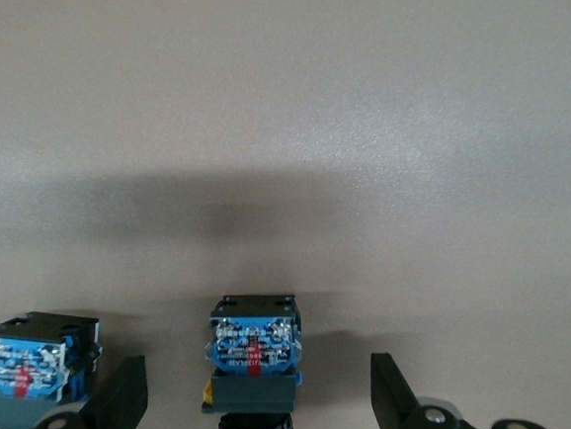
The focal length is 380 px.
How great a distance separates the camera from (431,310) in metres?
0.170

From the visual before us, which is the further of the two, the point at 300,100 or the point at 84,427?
the point at 300,100

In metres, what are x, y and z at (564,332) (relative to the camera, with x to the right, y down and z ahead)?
(0.126, 0.053, 0.170)

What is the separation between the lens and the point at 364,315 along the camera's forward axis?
17.2 cm

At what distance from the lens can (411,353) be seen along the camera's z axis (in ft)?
0.566

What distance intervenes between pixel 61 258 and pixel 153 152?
65mm

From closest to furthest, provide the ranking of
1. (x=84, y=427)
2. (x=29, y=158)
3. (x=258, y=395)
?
(x=84, y=427), (x=258, y=395), (x=29, y=158)

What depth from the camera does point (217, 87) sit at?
6.44 inches

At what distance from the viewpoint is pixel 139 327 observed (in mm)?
175

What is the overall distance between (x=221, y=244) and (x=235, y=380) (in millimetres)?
57

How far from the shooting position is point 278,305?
15.9 cm

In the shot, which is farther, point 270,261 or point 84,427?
point 270,261

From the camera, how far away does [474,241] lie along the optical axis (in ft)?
0.548

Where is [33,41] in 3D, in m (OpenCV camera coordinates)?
(-0.108, -0.075, 0.164)

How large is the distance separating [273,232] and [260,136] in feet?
0.138

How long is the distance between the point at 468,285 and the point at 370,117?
0.086m

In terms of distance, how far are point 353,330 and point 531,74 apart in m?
0.133

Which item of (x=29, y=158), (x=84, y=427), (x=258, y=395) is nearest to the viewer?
(x=84, y=427)

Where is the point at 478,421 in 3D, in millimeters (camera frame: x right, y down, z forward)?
(90, 96, 175)

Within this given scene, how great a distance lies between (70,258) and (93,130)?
0.059 m

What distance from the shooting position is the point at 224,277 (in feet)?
0.563

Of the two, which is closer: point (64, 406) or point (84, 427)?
point (84, 427)

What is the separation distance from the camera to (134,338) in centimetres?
17.5
